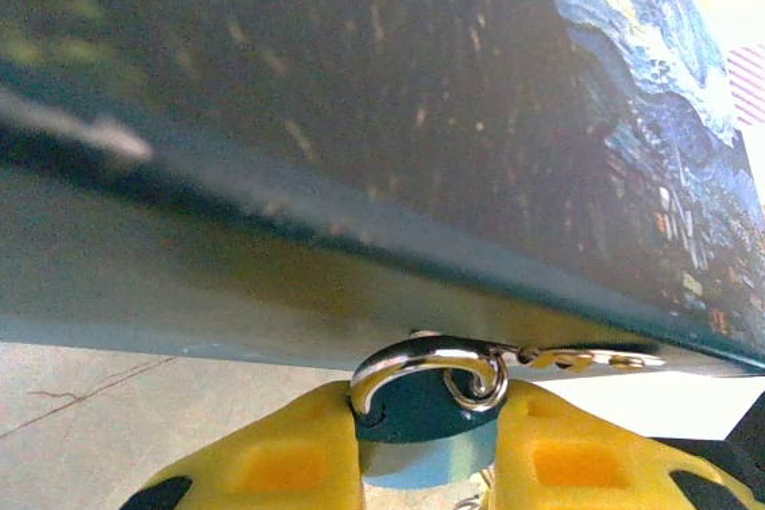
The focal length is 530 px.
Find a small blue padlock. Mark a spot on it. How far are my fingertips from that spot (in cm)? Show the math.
Where the fingertips would meet: pixel (427, 416), depth ≈ 9.3 cm
Small blue padlock: pixel (428, 395), depth ≈ 7.9 cm
Ahead = object depth − fingertip depth = 7.9 − 9.3 = -1.4 cm
Right of the fingertips ≈ 0.0 cm
Down from the fingertips ≈ -0.8 cm
Straight-line distance = √(ahead² + right² + down²) = √((-1.4)² + 0.0² + (-0.8)²) = 1.6 cm
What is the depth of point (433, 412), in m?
0.078
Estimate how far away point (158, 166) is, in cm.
3.0
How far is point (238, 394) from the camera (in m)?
0.120
